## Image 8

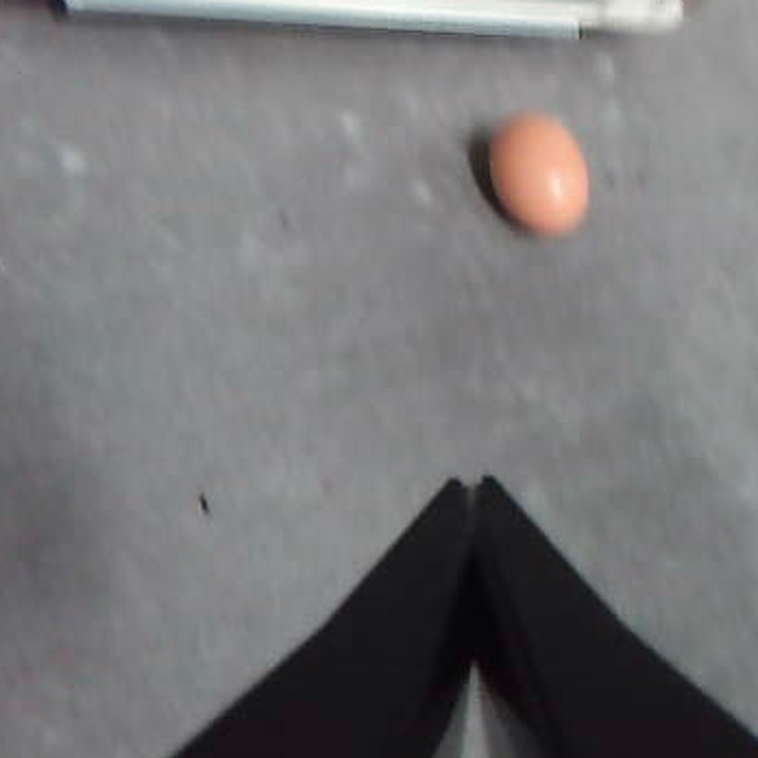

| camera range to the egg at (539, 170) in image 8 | 45 cm |
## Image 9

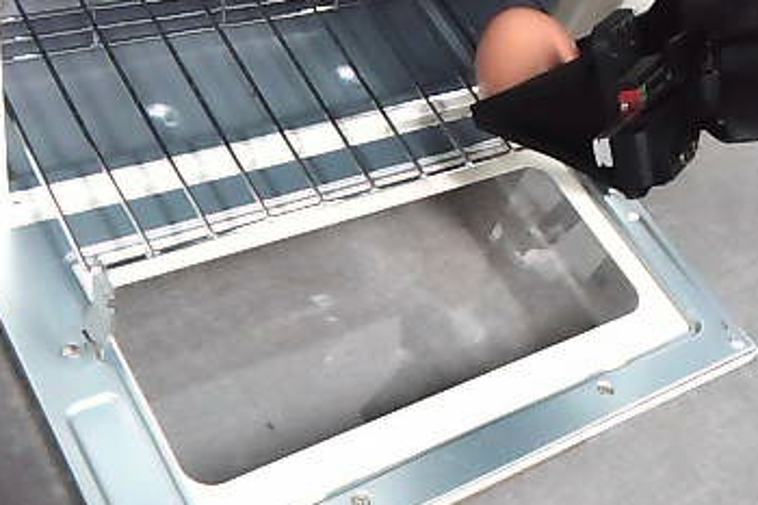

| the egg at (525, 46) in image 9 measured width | 4 cm |
